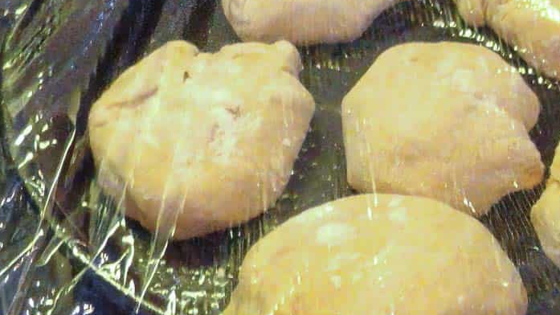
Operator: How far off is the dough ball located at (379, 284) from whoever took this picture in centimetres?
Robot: about 40.6 cm
